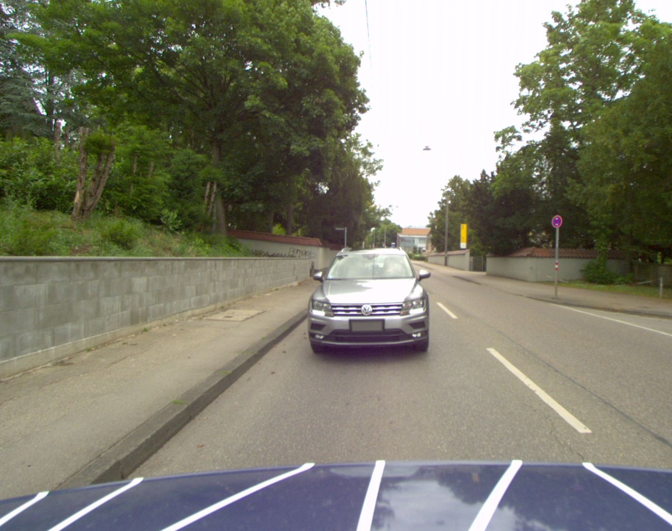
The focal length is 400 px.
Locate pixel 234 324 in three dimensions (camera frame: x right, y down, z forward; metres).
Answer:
(-2.04, 1.23, 8.77)

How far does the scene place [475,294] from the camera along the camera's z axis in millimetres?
15928

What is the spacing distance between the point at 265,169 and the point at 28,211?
387 inches

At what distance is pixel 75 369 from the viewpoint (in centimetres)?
549

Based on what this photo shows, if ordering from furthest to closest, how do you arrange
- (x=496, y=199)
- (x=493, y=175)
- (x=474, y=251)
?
(x=474, y=251)
(x=493, y=175)
(x=496, y=199)

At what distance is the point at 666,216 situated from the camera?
14579 millimetres

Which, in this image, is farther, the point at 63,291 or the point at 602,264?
the point at 602,264

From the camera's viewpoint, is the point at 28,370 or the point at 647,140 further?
the point at 647,140

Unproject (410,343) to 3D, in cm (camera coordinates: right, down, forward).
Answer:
(108, 109, 555)

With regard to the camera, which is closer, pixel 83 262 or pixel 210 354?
pixel 210 354

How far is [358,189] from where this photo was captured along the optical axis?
26.9 m

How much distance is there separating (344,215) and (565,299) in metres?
14.7

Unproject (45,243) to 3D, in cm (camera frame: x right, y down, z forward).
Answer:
(-433, -35, 669)

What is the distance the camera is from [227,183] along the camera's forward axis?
765 inches

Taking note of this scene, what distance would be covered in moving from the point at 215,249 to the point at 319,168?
242 inches

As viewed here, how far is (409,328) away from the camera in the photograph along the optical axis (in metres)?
5.49

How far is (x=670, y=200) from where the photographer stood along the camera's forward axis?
12400 mm

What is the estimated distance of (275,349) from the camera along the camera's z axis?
23.1 feet

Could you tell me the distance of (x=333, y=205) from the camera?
25.6 meters

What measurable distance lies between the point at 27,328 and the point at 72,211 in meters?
6.11

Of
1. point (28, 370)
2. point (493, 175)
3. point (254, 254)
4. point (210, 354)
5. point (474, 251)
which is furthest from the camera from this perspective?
point (474, 251)

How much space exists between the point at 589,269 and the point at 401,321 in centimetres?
2043

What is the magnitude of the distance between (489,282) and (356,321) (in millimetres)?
19210
